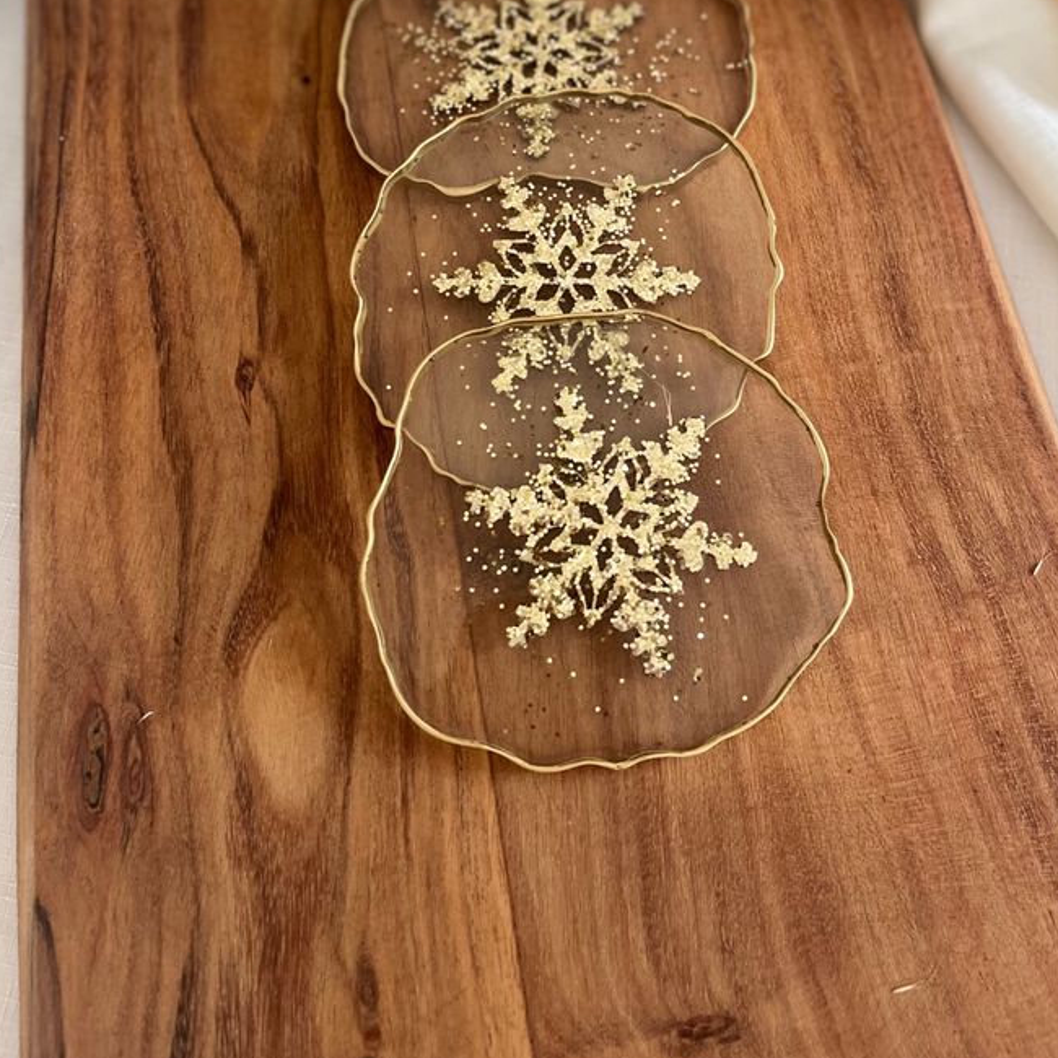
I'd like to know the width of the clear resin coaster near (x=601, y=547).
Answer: around 9.8 cm
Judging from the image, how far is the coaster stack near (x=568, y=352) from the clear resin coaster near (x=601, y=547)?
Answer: around 4.4 cm
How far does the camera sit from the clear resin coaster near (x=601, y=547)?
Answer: around 45.0 cm
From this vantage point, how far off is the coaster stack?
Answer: around 46.6 cm
